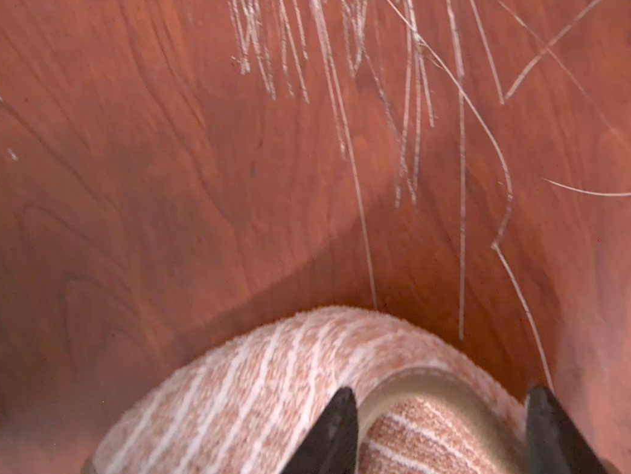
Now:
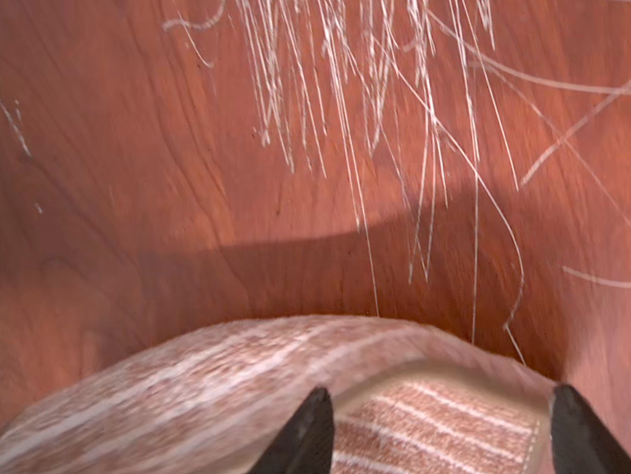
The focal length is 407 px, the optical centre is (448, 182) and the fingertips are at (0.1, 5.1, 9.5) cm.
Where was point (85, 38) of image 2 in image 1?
out of view
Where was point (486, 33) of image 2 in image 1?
out of view
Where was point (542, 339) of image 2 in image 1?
[531, 256]
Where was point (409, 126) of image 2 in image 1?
[391, 45]
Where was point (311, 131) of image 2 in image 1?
[291, 56]
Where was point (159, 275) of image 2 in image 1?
[142, 217]
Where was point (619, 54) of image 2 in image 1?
out of view
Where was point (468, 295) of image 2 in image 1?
[457, 217]
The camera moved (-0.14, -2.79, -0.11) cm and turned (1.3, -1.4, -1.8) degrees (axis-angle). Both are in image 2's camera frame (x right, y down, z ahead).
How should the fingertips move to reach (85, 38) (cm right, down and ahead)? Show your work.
In image 1: out of view, so can't triangulate
Depth ≈ 19.5 cm
Right of the camera ≈ -17.5 cm
Down from the camera ≈ -6.4 cm
Offset = (right, down, depth) - fingertips = (-17.5, -6.4, 19.5) - (0.1, 5.1, 9.5) = (-17.6, -11.5, 10.0) cm
Would the fingertips close on that exact spot? no
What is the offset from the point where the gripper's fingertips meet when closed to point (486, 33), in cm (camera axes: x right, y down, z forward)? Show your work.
In image 1: out of view, so can't triangulate
Depth ≈ 16.1 cm
Right of the camera ≈ 1.5 cm
Down from the camera ≈ -5.5 cm
Offset = (right, down, depth) - fingertips = (1.5, -5.5, 16.1) - (0.1, 5.1, 9.5) = (1.4, -10.6, 6.6) cm
Would the fingertips close on that exact spot? no
